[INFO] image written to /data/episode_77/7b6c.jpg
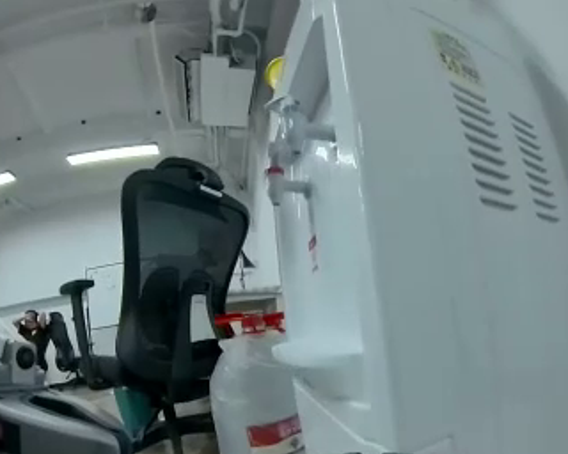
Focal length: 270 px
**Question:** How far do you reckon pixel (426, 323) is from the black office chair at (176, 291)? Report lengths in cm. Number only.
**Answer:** 90.6

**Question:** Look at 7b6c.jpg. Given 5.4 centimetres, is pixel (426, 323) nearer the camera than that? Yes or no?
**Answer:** No

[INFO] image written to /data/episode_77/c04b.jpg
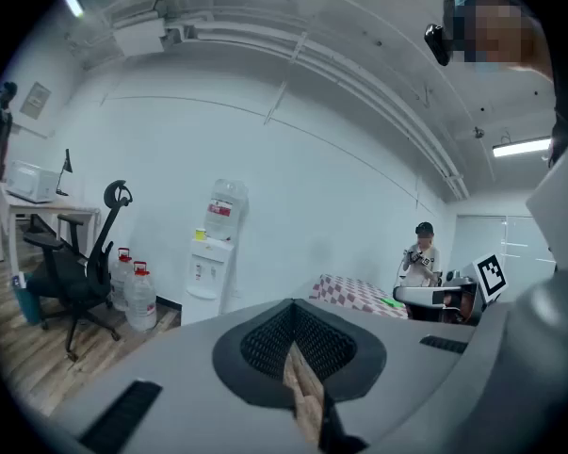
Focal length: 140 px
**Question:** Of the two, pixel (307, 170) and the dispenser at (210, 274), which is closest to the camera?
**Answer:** dispenser at (210, 274)

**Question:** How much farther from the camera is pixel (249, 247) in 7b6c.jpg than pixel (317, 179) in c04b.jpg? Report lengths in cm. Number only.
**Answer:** 317.7

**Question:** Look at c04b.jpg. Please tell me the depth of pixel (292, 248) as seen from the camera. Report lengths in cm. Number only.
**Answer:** 135.2

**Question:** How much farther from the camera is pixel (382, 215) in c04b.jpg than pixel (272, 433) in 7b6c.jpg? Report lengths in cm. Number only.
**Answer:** 107.8

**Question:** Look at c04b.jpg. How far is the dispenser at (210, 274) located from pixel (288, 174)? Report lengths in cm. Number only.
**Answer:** 110.3

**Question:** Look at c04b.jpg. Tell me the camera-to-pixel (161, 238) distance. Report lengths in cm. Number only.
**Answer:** 110.6

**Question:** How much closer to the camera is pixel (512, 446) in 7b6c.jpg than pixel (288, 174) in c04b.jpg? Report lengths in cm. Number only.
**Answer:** 123.2

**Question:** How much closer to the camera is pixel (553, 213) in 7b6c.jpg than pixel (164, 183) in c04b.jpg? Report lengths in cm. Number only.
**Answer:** 91.0

